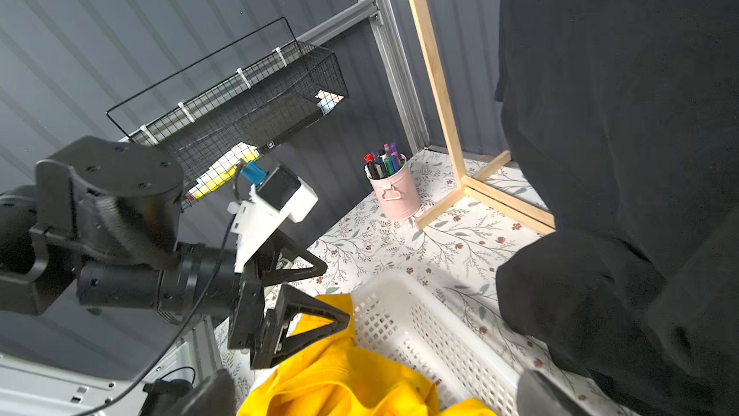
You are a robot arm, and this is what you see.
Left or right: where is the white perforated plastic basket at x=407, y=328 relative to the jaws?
Right, as far as I can tell.
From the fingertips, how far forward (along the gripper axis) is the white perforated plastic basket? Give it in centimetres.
28.1 centimetres or so.
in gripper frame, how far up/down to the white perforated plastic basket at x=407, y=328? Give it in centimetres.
Move the gripper 25.9 centimetres down.
